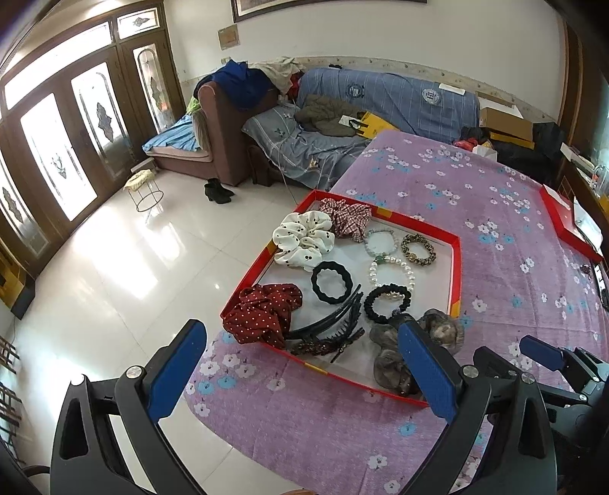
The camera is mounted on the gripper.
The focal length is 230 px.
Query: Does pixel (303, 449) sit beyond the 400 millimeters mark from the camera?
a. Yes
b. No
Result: b
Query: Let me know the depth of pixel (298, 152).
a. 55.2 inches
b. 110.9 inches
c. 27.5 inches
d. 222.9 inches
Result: a
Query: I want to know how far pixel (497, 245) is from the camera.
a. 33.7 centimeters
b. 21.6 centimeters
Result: a
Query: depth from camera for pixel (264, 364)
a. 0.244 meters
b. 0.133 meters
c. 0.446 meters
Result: a
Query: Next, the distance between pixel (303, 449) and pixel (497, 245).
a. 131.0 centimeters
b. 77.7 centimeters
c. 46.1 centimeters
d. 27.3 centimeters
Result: c
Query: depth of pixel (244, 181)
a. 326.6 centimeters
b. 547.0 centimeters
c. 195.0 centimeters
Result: c
